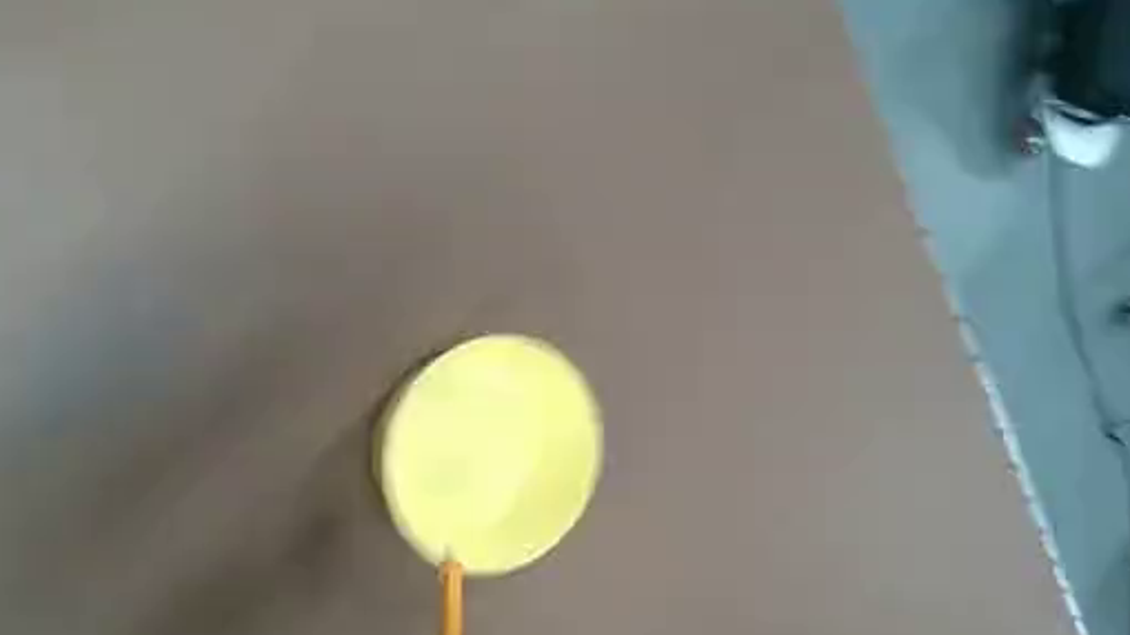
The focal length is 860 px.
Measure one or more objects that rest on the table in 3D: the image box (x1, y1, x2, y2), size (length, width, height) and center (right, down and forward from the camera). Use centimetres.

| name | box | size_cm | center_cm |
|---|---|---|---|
| yellow round lid | [377, 335, 602, 575] | [11.7, 10.8, 4.4] | [-4.1, 7.2, 43.8] |

